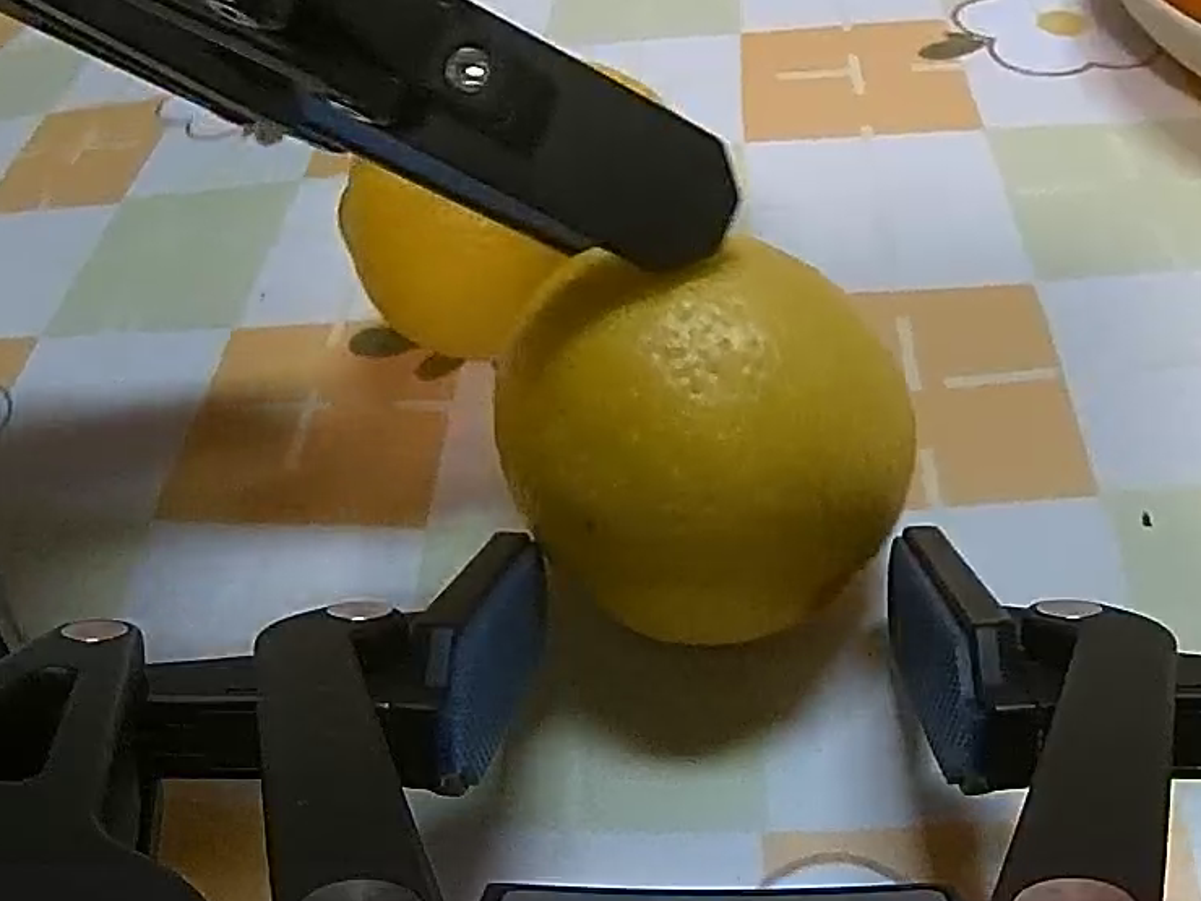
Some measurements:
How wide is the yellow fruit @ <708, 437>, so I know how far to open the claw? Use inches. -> around 1.9 in
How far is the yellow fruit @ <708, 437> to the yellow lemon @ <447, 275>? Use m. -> around 0.087 m
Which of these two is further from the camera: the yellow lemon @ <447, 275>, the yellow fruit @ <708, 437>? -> the yellow lemon
